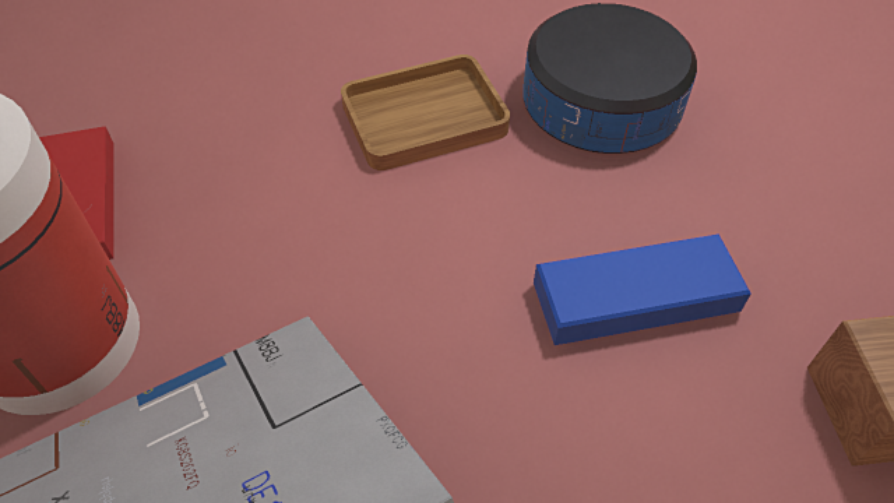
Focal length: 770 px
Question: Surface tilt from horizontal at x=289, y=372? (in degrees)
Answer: 30

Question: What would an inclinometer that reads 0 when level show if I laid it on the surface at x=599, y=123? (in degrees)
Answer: 90

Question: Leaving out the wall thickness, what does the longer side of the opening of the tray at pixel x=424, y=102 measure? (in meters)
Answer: 0.071

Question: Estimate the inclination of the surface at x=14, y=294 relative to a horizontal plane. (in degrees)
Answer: 90

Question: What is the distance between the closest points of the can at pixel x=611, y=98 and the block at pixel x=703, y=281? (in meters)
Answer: 0.065

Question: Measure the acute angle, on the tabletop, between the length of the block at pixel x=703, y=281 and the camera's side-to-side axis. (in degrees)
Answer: 12

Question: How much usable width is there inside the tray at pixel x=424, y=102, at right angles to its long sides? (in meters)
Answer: 0.053

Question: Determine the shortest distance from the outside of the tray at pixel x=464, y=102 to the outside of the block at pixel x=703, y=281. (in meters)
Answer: 0.089

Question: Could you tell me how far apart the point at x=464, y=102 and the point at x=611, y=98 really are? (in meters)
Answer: 0.082

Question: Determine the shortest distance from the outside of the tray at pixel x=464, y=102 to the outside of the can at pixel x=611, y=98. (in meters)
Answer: 0.012

